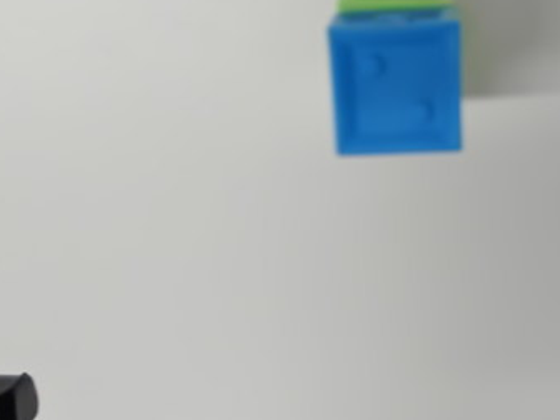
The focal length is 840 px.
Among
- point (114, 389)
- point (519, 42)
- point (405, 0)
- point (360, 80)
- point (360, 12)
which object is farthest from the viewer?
point (114, 389)

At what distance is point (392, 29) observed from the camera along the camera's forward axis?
333mm

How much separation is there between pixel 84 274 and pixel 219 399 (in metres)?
0.11

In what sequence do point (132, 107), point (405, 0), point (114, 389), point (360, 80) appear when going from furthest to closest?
1. point (114, 389)
2. point (132, 107)
3. point (405, 0)
4. point (360, 80)

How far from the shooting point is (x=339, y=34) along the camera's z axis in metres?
0.33

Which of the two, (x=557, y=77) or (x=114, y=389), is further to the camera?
(x=114, y=389)

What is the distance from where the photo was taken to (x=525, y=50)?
42.5 centimetres

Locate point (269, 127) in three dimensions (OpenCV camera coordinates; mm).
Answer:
(-6, -44, 458)

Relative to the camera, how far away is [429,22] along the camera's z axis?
0.33 metres

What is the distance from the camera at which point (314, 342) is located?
1.625 ft

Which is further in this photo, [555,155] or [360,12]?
[555,155]

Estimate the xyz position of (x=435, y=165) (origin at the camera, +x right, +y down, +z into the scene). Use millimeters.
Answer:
(84, -24, 451)

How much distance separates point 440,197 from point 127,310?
192 millimetres

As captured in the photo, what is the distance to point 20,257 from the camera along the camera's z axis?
1.647 ft

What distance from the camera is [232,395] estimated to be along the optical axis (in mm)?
513

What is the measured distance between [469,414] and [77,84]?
29.0 cm

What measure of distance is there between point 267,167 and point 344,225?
0.05 meters

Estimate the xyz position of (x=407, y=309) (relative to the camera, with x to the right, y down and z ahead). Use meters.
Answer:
(0.073, 0.057, 0.481)

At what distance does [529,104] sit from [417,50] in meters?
0.13

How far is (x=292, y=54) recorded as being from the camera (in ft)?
1.45

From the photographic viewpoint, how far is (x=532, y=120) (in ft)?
1.43

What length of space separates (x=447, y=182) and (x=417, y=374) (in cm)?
11.9
